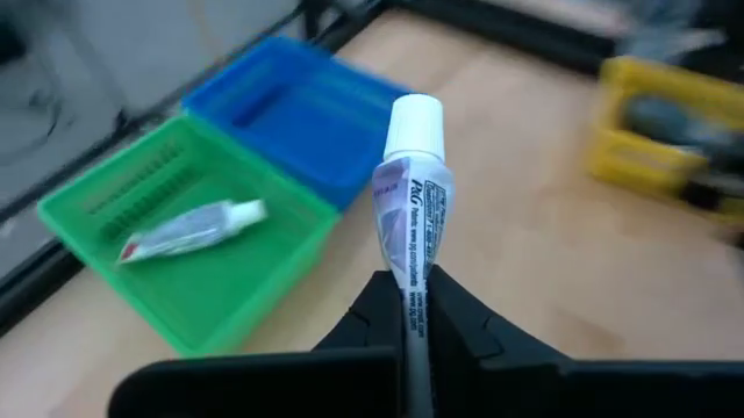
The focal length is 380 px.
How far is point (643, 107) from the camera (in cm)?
35.3
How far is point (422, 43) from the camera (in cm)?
45.3
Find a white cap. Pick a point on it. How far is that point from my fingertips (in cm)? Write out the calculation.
Where the fingertips would meet: at (410, 278), depth ≈ 11.0 cm
White cap: at (414, 131), depth ≈ 11.0 cm
Ahead = object depth - fingertip depth = 11.0 - 11.0 = 0.0 cm
Right of the fingertips ≈ 0.1 cm
Down from the fingertips ≈ -4.3 cm
Straight-line distance = √(ahead² + right² + down²) = √(0.0² + 0.1² + (-4.3)²) = 4.3 cm
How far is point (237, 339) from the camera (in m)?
0.228
